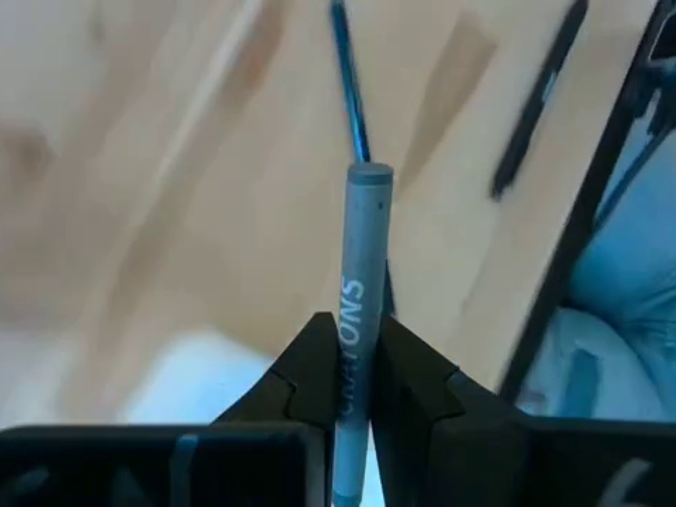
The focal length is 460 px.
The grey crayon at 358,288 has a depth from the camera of 8.1 centimeters.
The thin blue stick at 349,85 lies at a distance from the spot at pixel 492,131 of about 9.3 centimeters.
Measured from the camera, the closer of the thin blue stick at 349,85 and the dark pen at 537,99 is the thin blue stick.
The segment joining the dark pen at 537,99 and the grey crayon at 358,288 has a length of 25.0 centimeters.
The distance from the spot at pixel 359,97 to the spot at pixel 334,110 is 1.6 centimeters.
